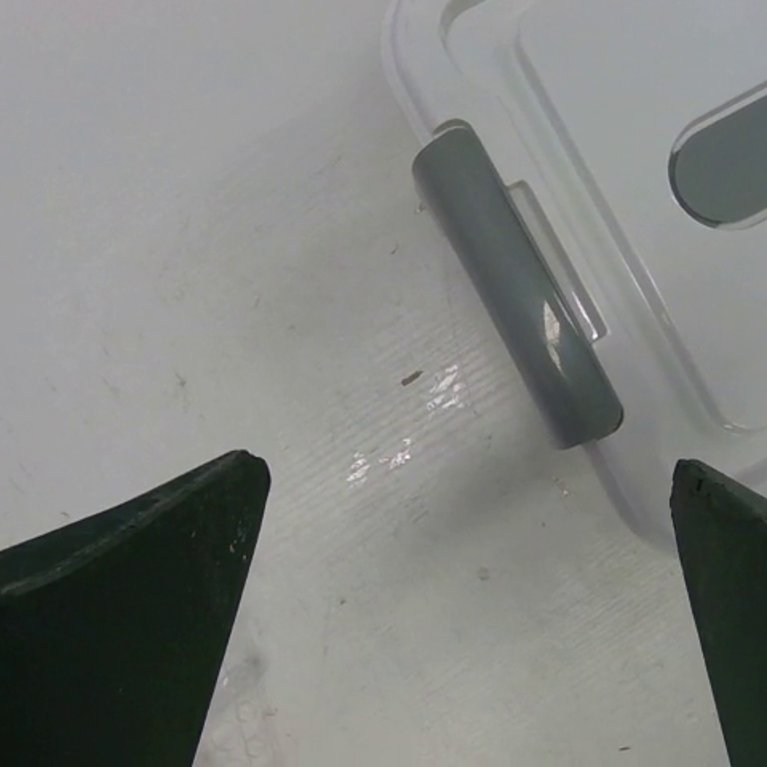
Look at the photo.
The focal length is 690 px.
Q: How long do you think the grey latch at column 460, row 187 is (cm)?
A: roughly 10.4 cm
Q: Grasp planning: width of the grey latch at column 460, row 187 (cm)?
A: roughly 2.1 cm
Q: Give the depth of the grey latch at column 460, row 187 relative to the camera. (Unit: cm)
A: roughly 21.3 cm
